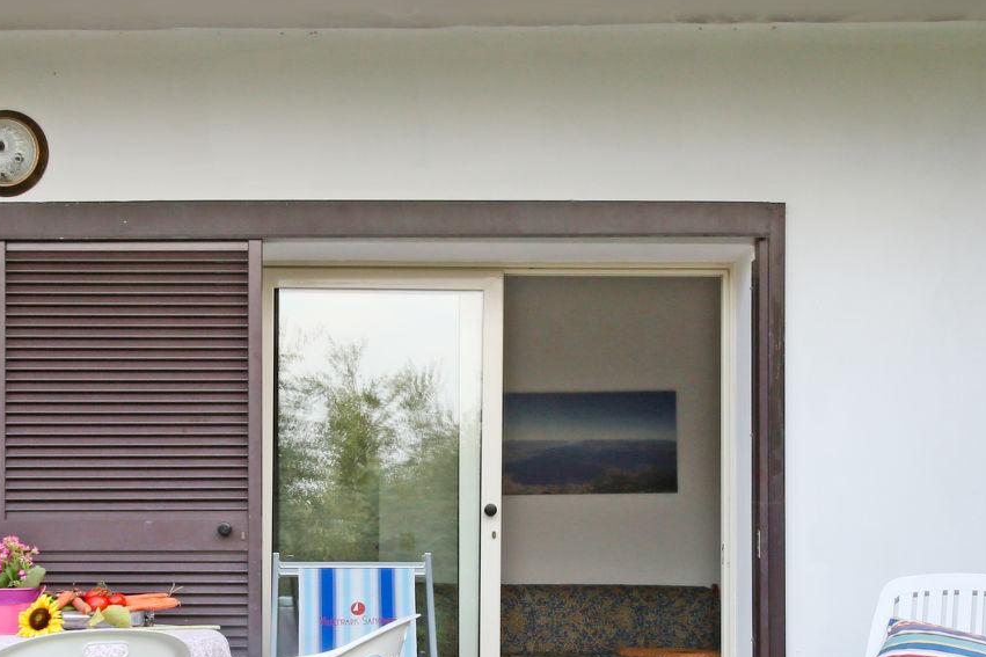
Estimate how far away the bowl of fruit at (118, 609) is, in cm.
457.6
